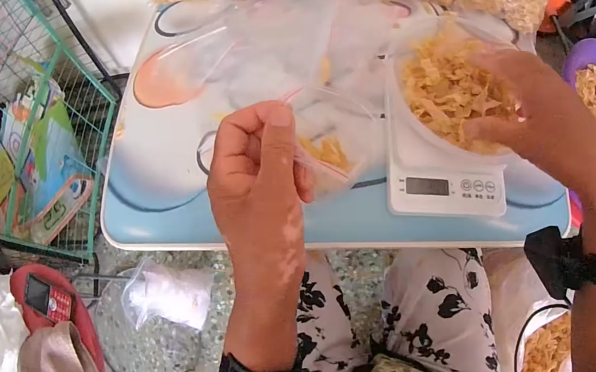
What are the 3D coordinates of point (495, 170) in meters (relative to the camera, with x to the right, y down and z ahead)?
(0.219, -0.023, 0.339)

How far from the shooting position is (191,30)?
42.7 cm

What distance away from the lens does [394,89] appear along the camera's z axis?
369 millimetres

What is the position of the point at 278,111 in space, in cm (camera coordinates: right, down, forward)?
(-1.5, -5.2, 23.6)

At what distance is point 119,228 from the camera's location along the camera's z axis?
1.187 feet

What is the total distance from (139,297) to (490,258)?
699 mm

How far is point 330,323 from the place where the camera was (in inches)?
16.19

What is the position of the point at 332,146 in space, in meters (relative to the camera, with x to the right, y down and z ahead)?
(0.032, -0.037, 0.318)

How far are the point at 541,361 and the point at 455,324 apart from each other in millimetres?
319

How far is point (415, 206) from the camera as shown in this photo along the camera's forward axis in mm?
331

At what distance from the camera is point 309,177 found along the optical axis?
0.244 metres

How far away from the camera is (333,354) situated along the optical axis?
398 millimetres

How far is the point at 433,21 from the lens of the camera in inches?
15.80

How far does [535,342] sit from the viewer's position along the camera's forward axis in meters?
0.483
